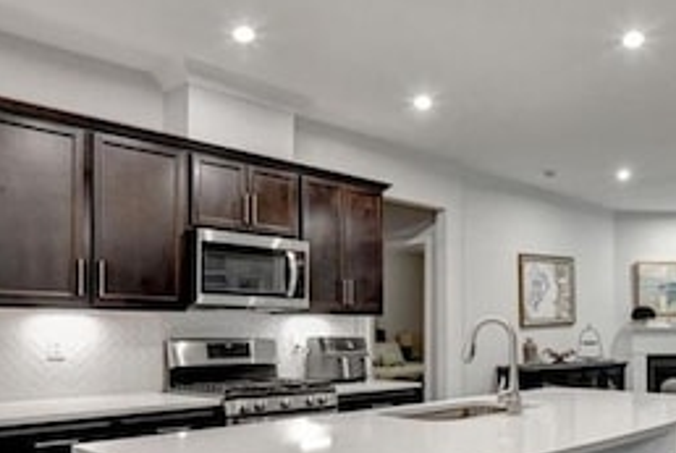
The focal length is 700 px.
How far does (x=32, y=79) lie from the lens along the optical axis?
4.09 m

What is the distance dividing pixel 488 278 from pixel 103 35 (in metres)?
3.91

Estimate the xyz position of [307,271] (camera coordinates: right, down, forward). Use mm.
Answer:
(-156, 311, 4598)

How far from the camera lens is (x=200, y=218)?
4.20 metres

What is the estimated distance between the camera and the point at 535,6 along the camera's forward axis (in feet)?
10.8

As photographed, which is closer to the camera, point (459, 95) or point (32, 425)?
point (32, 425)

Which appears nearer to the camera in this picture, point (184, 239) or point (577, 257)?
point (184, 239)

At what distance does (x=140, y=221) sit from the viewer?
3.99 metres

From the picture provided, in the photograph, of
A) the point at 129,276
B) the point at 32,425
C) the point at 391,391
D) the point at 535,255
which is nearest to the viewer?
the point at 32,425

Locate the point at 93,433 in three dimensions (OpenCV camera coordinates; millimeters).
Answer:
(-1100, 978, 3363)

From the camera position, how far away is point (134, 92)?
446 cm

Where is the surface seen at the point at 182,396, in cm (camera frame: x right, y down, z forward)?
(-82, 95, 392)

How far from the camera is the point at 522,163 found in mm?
6194

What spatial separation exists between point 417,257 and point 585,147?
3.47 m

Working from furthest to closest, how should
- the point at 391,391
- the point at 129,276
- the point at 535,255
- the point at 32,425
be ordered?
the point at 535,255 → the point at 391,391 → the point at 129,276 → the point at 32,425

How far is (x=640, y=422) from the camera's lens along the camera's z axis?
7.76ft

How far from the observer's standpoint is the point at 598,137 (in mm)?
5287

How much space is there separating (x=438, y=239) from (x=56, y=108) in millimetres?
3182

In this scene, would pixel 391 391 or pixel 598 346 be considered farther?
pixel 598 346

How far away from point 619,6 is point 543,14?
35 cm

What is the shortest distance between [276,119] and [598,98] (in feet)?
6.79

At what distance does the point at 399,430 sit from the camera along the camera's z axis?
241 cm

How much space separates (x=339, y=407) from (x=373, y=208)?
1527 millimetres
